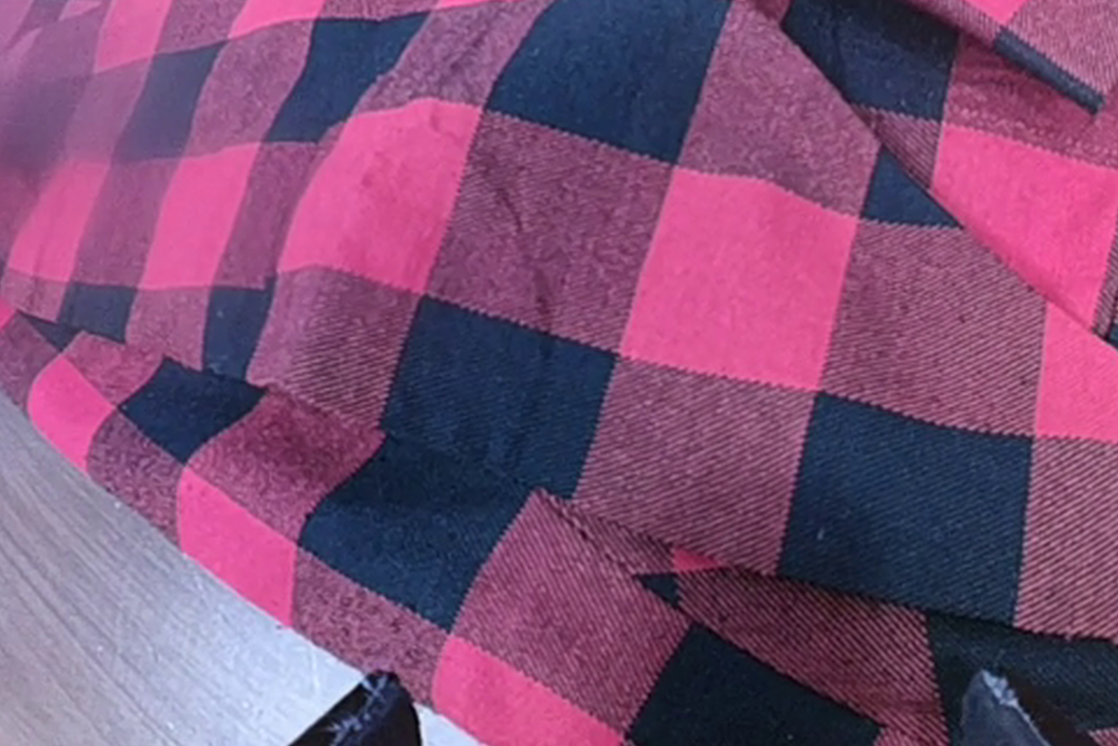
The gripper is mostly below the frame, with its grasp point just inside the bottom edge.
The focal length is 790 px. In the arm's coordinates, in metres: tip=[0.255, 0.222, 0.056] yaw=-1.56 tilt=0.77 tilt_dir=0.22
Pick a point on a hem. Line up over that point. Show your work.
Hem: pixel (689, 684)
Where the gripper would land: (726, 690)
Gap right in the image ≈ -0.006 m
Gap up in the image ≈ 0.001 m
Image right, in the arm's axes = (cos(yaw), sin(yaw)) = (cos(-1.56), sin(-1.56)) = (0.011, -1.000)
Image up, in the arm's axes = (-sin(yaw), cos(yaw)) = (1.000, 0.011)
Move = gap right × image right + gap up × image up = -0.006 × (0.011, -1.000) + 0.001 × (1.000, 0.011) = (0.001, 0.006) m
New position = tip + move = (0.255, 0.222) + (0.001, 0.006) = (0.256, 0.228) m
Length of the move = √(0.001² + 0.006²) = 0.006 m
Lined up before moving (within 0.02 m)? 0.006 < 0.02, so yes
